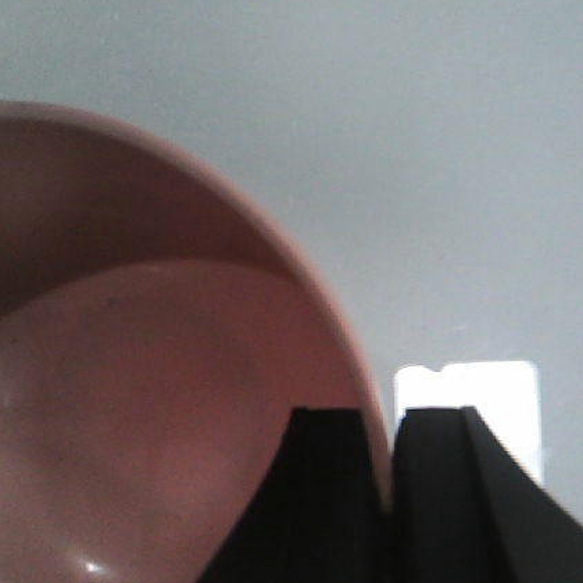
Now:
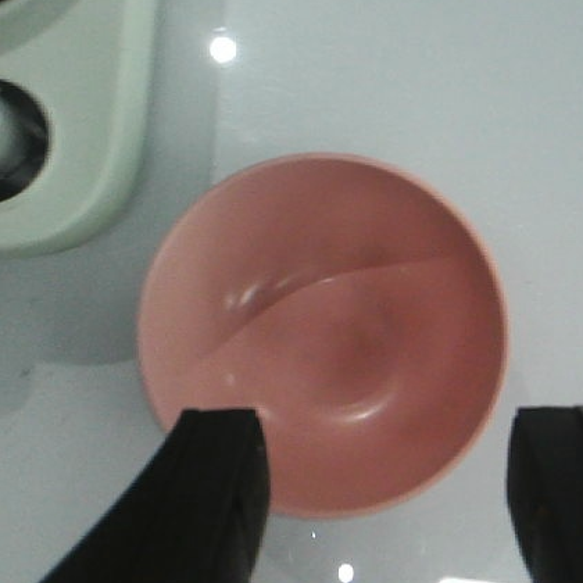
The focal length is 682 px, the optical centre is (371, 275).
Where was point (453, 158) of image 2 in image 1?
[340, 108]
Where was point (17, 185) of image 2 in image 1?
out of view
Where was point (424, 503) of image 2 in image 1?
hidden
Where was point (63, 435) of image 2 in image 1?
out of view
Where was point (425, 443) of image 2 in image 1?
hidden
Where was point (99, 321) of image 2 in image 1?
out of view
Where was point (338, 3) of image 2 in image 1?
out of view
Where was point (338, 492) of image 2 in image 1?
out of view
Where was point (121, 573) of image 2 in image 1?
on the gripper
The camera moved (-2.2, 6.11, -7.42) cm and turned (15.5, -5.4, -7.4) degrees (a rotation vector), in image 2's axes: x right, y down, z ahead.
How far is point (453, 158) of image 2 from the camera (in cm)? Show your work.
In image 1: (340, 108)
Lens distortion: small
With the camera's turn undone = (340, 108) rotated by (-15.5, 5.4, 7.4) degrees = (414, 297)
Shift in y = 297 − 158 = 139 px
Pixels from centre = 297 − 275 = 22 px
Depth = (focal length × move down − pixels from centre × move ahead) / shift = (682 × 6.11 − 22 × (-7.42)) / 139 = (4167.02 − (-163.24)) / 139 = 4330.26 / 139 = 31.2 cm
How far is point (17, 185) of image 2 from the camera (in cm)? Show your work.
In image 1: out of view, so can't triangulate
Depth ≈ 25.2 cm
